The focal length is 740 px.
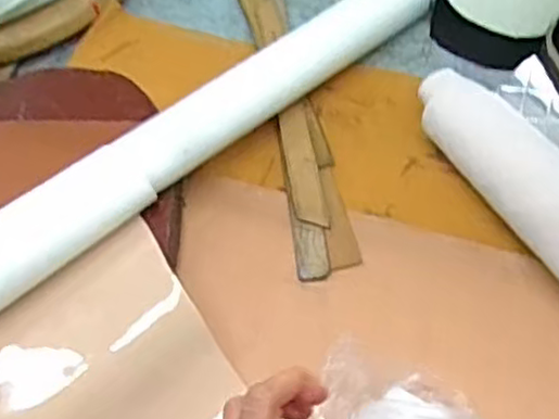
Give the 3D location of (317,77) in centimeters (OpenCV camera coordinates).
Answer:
(3.1, -10.7, 59.8)

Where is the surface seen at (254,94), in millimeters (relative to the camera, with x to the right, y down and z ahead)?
(-19, -88, 567)

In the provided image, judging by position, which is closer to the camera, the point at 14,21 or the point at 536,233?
the point at 536,233

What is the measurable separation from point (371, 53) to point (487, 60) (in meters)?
0.10

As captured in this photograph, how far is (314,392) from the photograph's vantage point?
37.4cm

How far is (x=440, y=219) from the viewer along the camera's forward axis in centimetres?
54.0

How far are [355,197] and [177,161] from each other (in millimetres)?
134

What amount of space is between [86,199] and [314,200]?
0.536 feet

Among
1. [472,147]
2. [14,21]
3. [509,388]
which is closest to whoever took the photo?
[509,388]

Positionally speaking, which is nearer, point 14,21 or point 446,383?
point 446,383

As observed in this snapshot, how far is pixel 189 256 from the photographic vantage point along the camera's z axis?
529mm

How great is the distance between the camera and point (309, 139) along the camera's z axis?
0.58 m

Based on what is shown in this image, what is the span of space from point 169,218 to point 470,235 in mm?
216

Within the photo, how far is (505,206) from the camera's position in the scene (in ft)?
1.68

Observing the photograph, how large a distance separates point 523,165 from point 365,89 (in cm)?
15.7

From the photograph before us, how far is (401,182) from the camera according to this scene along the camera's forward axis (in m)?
0.56

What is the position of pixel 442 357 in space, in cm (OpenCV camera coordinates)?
(11.0, 10.0, 49.5)

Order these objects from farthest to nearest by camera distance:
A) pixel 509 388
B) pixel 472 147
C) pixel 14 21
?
pixel 14 21 → pixel 472 147 → pixel 509 388

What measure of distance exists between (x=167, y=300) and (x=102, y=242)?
65 millimetres

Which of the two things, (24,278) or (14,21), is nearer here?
(24,278)

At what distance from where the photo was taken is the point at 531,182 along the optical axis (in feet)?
1.65

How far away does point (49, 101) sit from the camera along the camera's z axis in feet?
1.98

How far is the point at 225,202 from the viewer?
0.56 meters
